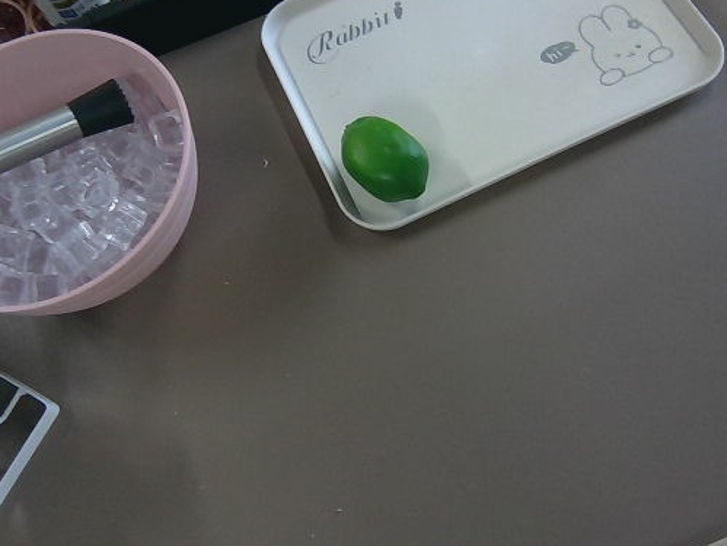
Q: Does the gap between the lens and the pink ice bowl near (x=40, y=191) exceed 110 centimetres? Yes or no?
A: no
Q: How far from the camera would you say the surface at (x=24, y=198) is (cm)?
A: about 45 centimetres
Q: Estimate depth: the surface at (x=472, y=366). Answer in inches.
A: about 18 inches
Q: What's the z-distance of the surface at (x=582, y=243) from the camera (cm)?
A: about 47 centimetres
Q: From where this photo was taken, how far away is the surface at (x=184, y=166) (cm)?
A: about 41 centimetres
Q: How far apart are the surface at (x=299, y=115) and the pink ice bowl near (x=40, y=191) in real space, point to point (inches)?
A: about 7 inches
